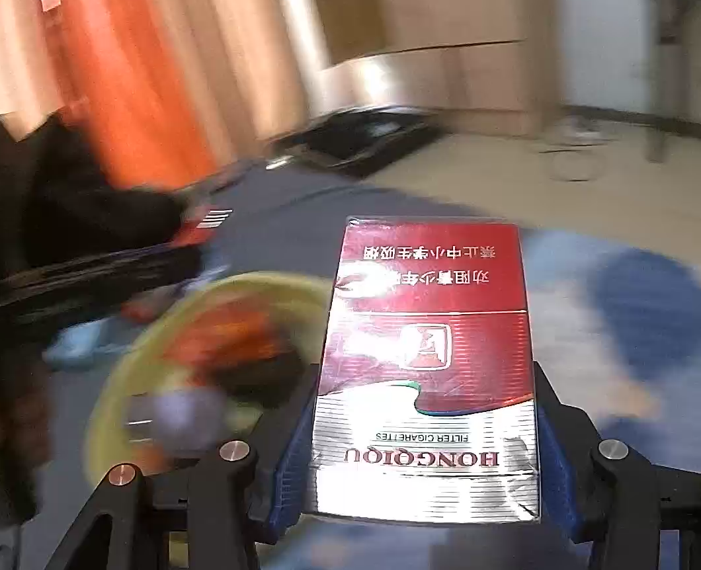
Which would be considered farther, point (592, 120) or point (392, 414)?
point (592, 120)

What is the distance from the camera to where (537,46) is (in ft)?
5.028

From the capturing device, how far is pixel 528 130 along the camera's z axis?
5.646ft

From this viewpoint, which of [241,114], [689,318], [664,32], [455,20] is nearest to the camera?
[689,318]

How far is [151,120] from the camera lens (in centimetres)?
193.3

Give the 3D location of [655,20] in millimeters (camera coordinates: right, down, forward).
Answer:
(1173, -1085, 1058)

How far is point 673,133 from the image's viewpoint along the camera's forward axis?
1.429m

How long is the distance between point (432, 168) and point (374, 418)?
1676mm

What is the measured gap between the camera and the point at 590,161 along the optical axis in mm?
1397

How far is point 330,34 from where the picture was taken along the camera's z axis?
2.116 meters

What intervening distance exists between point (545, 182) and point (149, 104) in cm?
198.3

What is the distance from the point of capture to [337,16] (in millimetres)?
2079

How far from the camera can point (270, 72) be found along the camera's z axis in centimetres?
231.4

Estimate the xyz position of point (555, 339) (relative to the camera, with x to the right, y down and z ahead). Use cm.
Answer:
(13.6, 3.7, 25.1)

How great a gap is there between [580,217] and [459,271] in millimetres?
1241

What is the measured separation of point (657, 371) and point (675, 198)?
1334mm

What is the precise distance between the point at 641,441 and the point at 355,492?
18.4 centimetres

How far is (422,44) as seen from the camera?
1818 millimetres

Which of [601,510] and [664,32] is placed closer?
[601,510]

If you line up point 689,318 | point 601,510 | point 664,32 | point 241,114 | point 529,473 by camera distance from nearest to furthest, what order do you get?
point 601,510
point 529,473
point 689,318
point 664,32
point 241,114

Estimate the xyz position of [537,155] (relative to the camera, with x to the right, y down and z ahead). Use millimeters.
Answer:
(767, -545, 1542)

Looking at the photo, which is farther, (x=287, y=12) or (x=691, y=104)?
(x=287, y=12)

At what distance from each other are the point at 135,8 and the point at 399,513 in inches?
95.91
